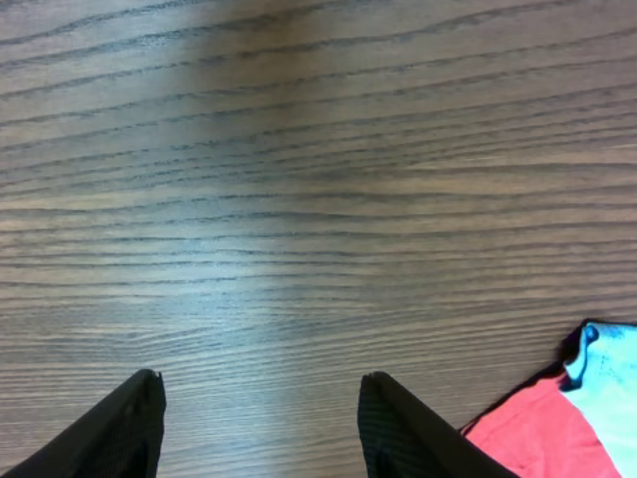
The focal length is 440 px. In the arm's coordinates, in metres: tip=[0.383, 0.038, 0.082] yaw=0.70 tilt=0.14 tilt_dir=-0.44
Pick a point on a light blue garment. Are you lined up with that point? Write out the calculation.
Light blue garment: at (630, 370)
Where the gripper would land: (247, 203)
Error right in the image ≈ 0.184 m
Error up in the image ≈ -0.088 m
Image right, in the arm's axes = (cos(yaw), sin(yaw)) = (cos(0.70), sin(0.70)) = (0.765, 0.644)
Image up, in the arm's axes = (-sin(yaw), cos(yaw)) = (-0.644, 0.765)
Move = error right * image right + error up * image up = 0.184 * (0.765, 0.644) + (-0.088) * (-0.644, 0.765) = (0.197, 0.051) m
Goal = tip + move = (0.383, 0.038) + (0.197, 0.051) = (0.580, 0.089) m
Length of the move = sqrt(0.197^2 + 0.051^2) = 0.203 m
Lined up (within 0.02 m)? 0.203 >= 0.02, so no
